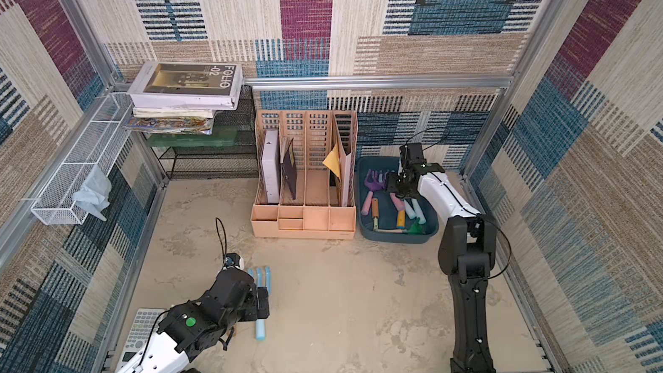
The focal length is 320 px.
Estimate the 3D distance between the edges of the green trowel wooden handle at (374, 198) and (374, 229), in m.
0.12
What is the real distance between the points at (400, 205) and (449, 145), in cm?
33.5
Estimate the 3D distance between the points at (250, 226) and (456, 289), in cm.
60.5
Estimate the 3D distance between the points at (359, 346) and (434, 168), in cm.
49.7
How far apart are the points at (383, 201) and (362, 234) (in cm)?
18.9
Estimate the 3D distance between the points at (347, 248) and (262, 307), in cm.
41.0
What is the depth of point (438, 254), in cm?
70.4
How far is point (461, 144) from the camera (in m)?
1.19
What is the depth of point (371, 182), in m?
1.20
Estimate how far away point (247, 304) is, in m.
0.69
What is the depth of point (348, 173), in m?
0.91
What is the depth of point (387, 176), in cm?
101.6
